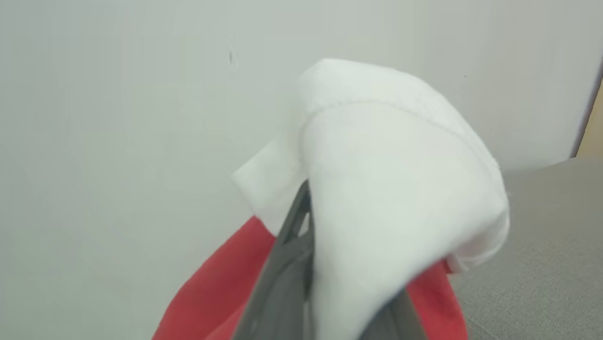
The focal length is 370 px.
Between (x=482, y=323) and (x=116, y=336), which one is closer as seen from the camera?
(x=482, y=323)

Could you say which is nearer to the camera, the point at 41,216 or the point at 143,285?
the point at 41,216

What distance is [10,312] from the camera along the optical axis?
45.0cm

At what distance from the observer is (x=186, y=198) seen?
0.53 metres

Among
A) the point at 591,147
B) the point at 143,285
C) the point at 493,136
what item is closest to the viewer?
the point at 143,285

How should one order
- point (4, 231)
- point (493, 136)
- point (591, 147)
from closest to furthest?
point (4, 231) < point (493, 136) < point (591, 147)

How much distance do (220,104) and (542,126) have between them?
1.01m

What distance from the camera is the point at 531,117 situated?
1.00m

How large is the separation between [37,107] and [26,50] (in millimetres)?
59

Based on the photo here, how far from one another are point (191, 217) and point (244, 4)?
12.06 inches

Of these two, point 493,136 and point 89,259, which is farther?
point 493,136

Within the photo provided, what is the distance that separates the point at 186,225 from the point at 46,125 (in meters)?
0.22

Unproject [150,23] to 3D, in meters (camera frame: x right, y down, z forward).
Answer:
(-0.174, -0.170, 0.432)

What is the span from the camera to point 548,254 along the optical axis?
20.87 inches

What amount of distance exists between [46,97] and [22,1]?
0.315 feet

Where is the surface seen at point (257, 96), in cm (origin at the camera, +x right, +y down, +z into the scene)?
(-6.2, -10.7, 54.0)

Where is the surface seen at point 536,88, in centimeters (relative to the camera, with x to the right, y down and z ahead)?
(65.2, -22.6, 96.3)

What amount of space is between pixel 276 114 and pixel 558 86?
36.99 inches

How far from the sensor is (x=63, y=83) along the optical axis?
0.41 m

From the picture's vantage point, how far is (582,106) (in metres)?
1.17

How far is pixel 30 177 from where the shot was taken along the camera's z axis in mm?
418

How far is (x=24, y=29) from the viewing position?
371 millimetres

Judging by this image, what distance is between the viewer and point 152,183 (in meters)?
0.50
